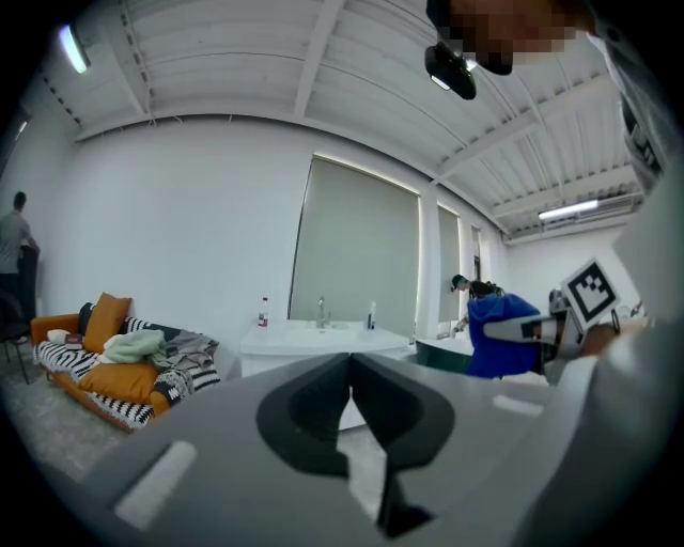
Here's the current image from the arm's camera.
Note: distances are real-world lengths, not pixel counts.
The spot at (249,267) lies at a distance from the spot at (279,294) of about 0.314 metres.
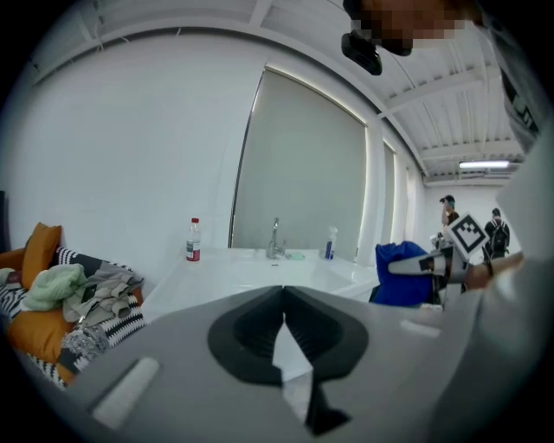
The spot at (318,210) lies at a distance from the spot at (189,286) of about 1.115 metres.
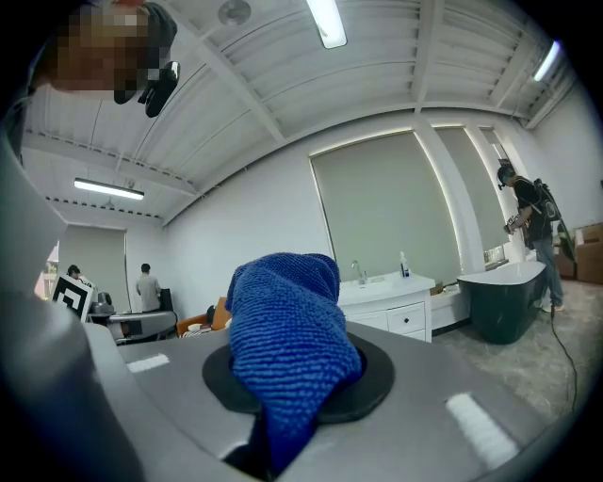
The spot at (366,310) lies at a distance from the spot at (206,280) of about 2.499 metres.
